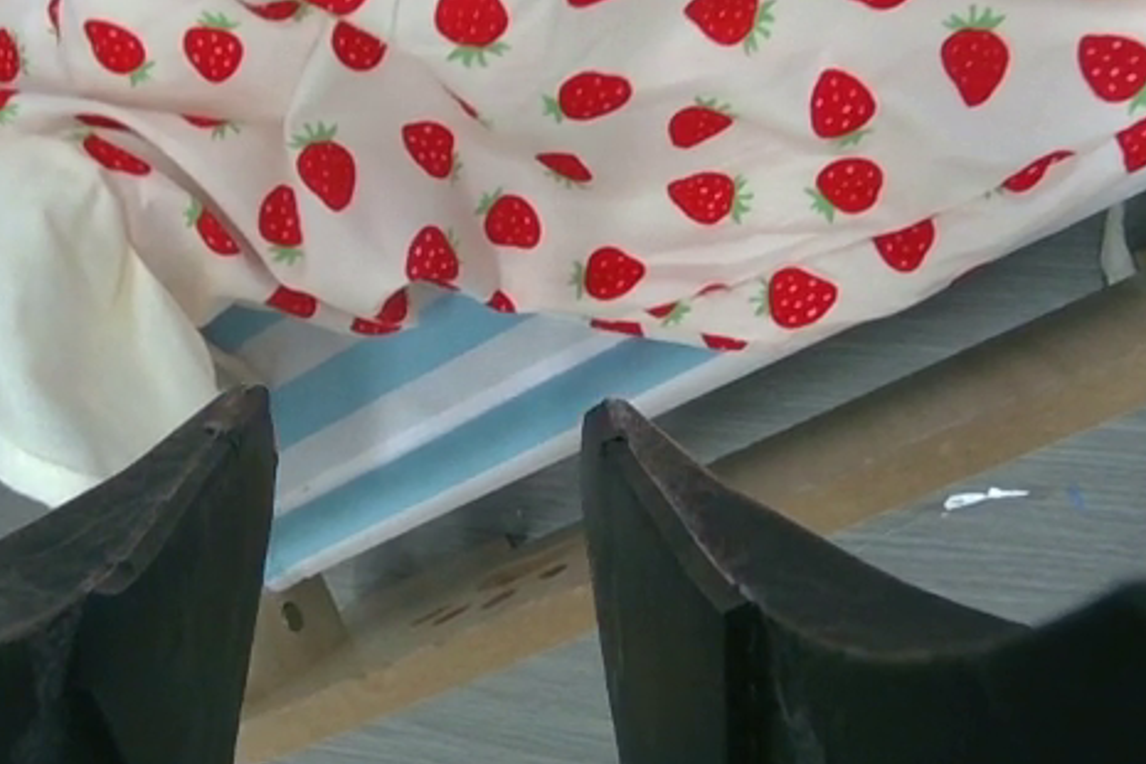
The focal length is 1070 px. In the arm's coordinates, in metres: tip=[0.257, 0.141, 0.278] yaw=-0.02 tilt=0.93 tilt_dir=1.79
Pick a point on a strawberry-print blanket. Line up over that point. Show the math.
Strawberry-print blanket: at (629, 3)
Where the gripper would land: (611, 359)
Error right in the picture ~ 0.016 m
Error up in the picture ~ 0.081 m
Picture right, in the arm's axes = (cos(yaw), sin(yaw)) = (cos(-0.02), sin(-0.02)) = (1.000, -0.020)
Picture up, in the arm's axes = (-sin(yaw), cos(yaw)) = (0.020, 1.000)
Move = error right * picture right + error up * picture up = 0.016 * (1.000, -0.020) + 0.081 * (0.020, 1.000) = (0.018, 0.081) m
New position = tip + move = (0.257, 0.141) + (0.018, 0.081) = (0.275, 0.222) m
Length of the move = sqrt(0.018**2 + 0.081**2) = 0.083 m
Lined up before moving (within 0.02 m)? 0.083 >= 0.02, so no
